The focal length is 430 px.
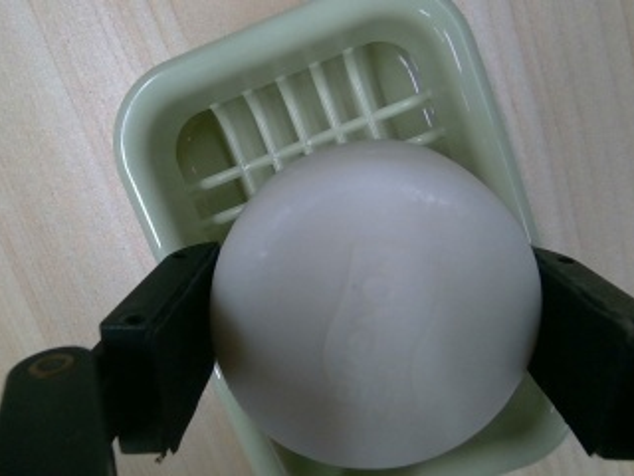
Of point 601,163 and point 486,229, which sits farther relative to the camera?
point 601,163

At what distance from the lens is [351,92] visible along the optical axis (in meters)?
0.117

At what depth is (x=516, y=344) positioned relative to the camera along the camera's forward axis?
7.6 cm

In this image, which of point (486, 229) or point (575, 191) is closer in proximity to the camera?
point (486, 229)

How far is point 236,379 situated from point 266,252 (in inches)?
1.02

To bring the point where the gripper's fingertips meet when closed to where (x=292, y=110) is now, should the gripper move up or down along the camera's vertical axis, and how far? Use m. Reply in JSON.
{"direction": "up", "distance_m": 0.040}

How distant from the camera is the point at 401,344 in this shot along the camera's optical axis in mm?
72

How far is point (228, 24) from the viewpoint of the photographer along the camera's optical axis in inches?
4.82

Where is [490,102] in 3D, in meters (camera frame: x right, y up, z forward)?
(0.038, 0.029, 0.093)

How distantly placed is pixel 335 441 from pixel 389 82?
9.4 centimetres

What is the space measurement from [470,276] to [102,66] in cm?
11.8

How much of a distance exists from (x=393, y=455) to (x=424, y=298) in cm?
3.0

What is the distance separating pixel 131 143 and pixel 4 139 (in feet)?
0.211

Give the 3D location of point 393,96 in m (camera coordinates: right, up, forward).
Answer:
(0.022, 0.041, 0.123)

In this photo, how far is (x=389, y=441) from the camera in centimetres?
7.7

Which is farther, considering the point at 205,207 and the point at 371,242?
the point at 205,207

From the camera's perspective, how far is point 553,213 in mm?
129

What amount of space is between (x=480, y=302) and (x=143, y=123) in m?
0.079

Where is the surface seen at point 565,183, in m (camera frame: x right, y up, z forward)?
(0.074, 0.016, 0.127)

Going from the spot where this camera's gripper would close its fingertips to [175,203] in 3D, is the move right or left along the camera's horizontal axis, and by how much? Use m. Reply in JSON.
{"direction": "left", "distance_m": 0.044}

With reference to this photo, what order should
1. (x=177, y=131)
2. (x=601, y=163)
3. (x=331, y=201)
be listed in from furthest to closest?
(x=601, y=163)
(x=177, y=131)
(x=331, y=201)

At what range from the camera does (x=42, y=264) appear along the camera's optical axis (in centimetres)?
13.7

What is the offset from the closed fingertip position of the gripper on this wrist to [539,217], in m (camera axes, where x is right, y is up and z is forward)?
(0.057, 0.013, 0.017)

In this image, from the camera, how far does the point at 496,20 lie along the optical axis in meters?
0.120

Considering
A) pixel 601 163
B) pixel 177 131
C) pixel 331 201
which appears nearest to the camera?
pixel 331 201

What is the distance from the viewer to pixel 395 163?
70 mm

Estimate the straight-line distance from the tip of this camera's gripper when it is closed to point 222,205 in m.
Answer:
0.040
